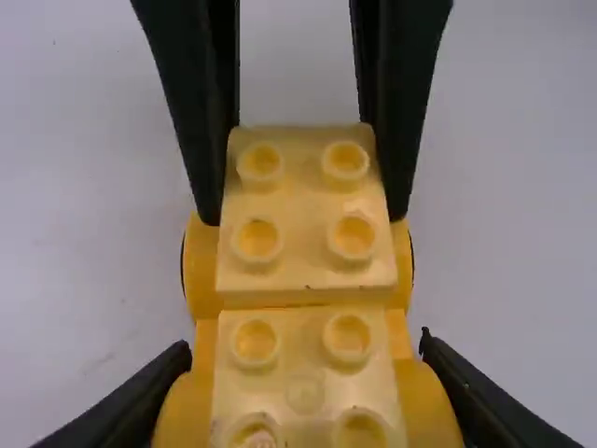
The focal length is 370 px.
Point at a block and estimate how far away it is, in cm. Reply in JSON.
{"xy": [305, 378], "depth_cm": 6.4}
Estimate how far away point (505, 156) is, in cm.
15.1
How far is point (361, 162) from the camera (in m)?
0.08
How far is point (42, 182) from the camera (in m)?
0.14
